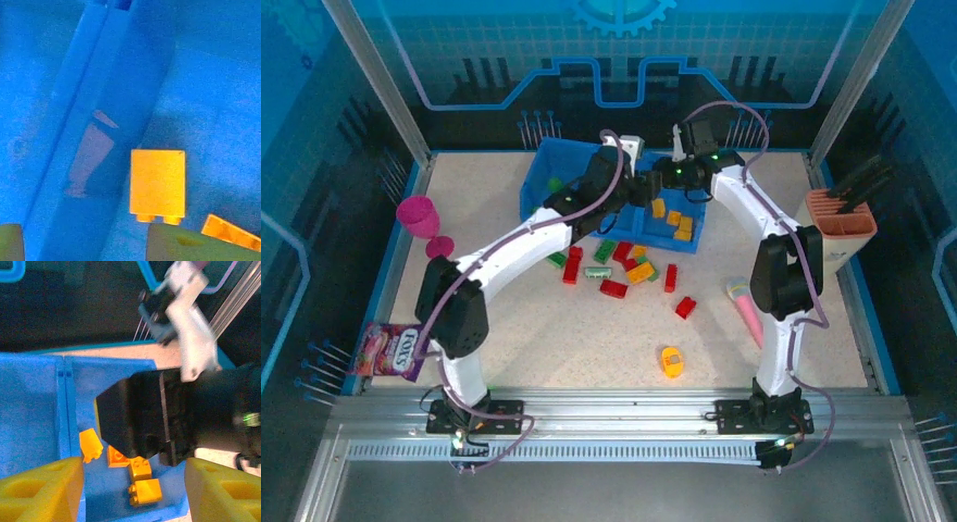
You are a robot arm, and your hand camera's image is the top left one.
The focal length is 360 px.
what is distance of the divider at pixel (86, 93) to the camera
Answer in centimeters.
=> ~15.5 centimeters
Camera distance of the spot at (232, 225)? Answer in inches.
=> ~8.7 inches
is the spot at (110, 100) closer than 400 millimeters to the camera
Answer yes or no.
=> Yes
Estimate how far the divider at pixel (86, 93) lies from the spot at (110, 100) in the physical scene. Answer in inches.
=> ~0.6 inches
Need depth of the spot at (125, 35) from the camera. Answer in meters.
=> ~0.158 meters
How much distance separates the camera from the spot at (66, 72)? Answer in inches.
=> ~6.2 inches
